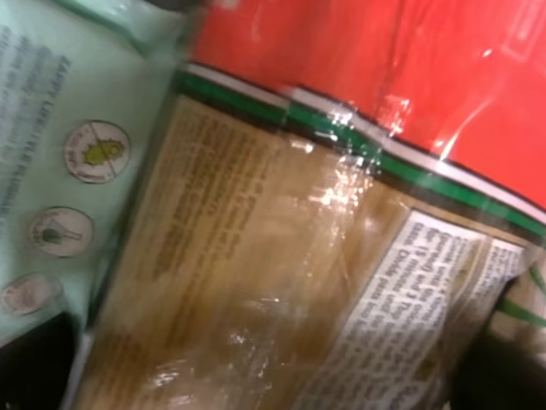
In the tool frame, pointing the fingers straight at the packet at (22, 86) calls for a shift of 4.5 centimeters left and 5.9 centimeters up.
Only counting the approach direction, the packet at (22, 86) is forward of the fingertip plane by 0.6 centimeters.
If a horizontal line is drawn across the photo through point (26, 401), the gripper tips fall above it.
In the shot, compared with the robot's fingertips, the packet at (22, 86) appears higher.
